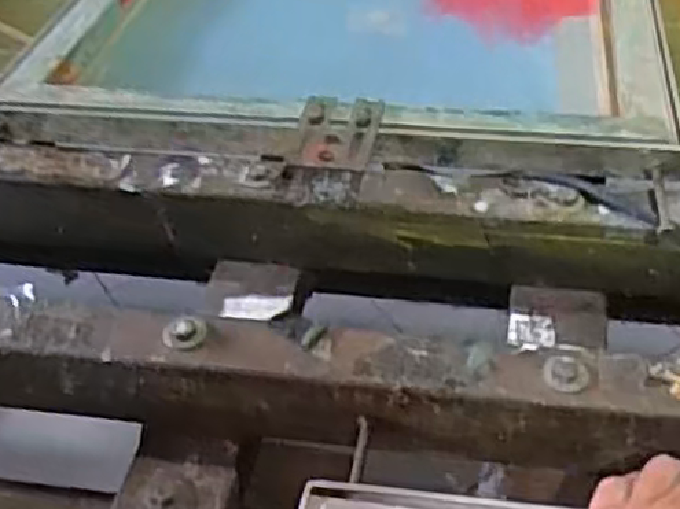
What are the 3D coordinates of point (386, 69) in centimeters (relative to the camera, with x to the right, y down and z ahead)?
(3.4, -13.5, 67.7)

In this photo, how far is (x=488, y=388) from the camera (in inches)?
18.68

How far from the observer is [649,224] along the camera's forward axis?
0.55 m

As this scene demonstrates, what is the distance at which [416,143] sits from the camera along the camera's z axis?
23.75 inches

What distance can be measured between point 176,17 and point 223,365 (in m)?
0.40

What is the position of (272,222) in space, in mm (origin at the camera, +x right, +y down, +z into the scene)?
(-43, -21, 612)

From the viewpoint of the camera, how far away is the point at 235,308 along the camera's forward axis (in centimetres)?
61.0

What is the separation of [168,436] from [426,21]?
41.1cm

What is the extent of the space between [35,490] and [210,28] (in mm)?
398

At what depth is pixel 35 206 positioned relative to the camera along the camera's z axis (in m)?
0.64

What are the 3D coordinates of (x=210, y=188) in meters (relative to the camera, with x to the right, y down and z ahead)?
(-0.081, -0.042, 0.594)

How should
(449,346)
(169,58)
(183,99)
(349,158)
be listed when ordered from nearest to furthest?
(449,346) < (349,158) < (183,99) < (169,58)

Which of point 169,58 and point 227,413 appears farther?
point 169,58

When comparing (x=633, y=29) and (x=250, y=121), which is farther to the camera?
(x=633, y=29)

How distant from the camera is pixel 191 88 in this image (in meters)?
0.66

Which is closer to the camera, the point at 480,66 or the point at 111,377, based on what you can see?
the point at 111,377

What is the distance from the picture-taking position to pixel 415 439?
0.50m

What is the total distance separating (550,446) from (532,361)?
0.148 ft

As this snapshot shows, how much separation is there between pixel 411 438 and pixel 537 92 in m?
0.29

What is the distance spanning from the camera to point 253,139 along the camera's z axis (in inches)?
24.18

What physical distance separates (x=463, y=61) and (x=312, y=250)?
0.19 meters

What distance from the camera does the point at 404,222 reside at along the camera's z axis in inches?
22.93

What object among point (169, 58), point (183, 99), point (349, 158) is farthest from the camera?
point (169, 58)
